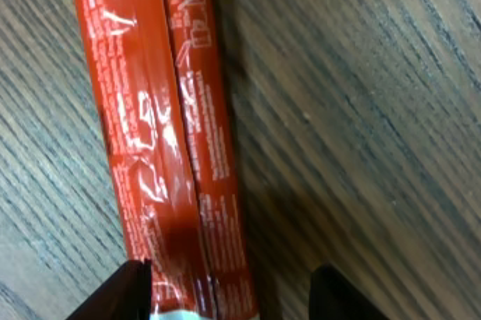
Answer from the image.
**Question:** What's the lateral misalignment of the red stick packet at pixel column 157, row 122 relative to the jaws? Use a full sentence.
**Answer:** Seen from the wrist camera, the red stick packet at pixel column 157, row 122 is offset from the fingertips by 1.5 cm left.

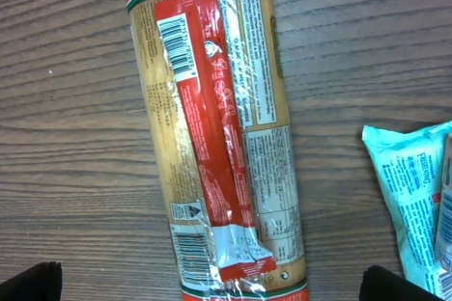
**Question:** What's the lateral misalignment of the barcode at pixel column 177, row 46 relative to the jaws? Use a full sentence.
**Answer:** Seen from the wrist camera, the barcode at pixel column 177, row 46 is offset from the fingertips by 1.9 cm left.

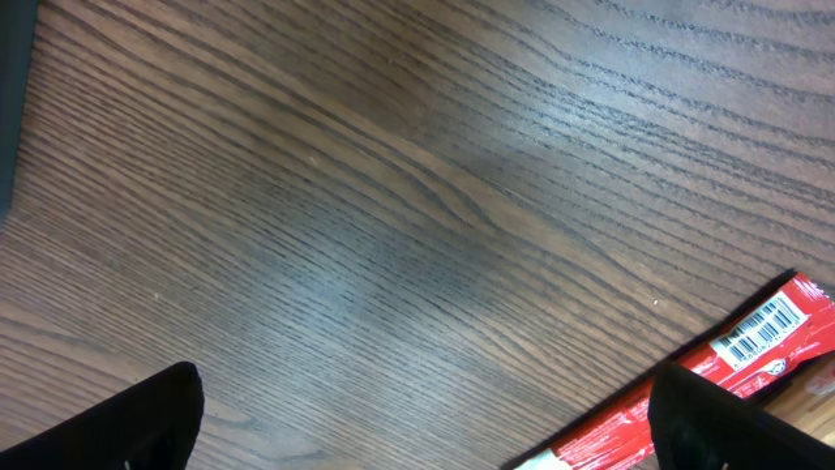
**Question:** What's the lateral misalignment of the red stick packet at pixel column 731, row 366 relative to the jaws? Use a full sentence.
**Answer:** Seen from the wrist camera, the red stick packet at pixel column 731, row 366 is offset from the fingertips by 12.7 cm right.

